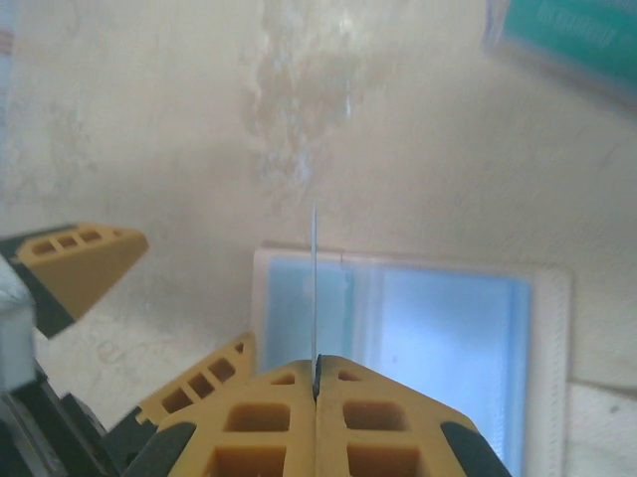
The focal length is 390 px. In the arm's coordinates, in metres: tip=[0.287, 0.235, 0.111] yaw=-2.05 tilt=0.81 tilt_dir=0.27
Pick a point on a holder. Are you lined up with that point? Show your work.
Holder: at (438, 329)
Spot straight below the gripper: (447, 329)
Error right in the picture ≈ -0.003 m
Error up in the picture ≈ 0.000 m
Picture right, in the arm's axes = (cos(yaw), sin(yaw)) = (cos(-2.05), sin(-2.05)) = (-0.461, -0.887)
Picture up, in the arm's axes = (-sin(yaw), cos(yaw)) = (0.887, -0.461)
Move = error right · picture right + error up · picture up = -0.003 · (-0.461, -0.887) + 0.000 · (0.887, -0.461) = (0.001, 0.003) m
New position = tip + move = (0.287, 0.235) + (0.001, 0.003) = (0.288, 0.238) m
Length of the move = √(0.001² + 0.003²) = 0.003 m
Lined up (within 0.02 m)? 0.003 < 0.02, so yes
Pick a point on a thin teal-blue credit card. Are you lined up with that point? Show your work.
Thin teal-blue credit card: at (567, 38)
Spot straight below the gripper: (447, 329)
Error right in the picture ≈ 0.052 m
Error up in the picture ≈ 0.109 m
Picture right, in the arm's axes = (cos(yaw), sin(yaw)) = (cos(-2.05), sin(-2.05)) = (-0.461, -0.887)
Picture up, in the arm's axes = (-sin(yaw), cos(yaw)) = (0.887, -0.461)
Move = error right · picture right + error up · picture up = 0.052 · (-0.461, -0.887) + 0.109 · (0.887, -0.461) = (0.073, -0.096) m
New position = tip + move = (0.287, 0.235) + (0.073, -0.096) = (0.360, 0.139) m
Length of the move = √(0.073² + (-0.096)²) = 0.121 m
Lined up (within 0.02 m)? 0.121 ≥ 0.02, so no
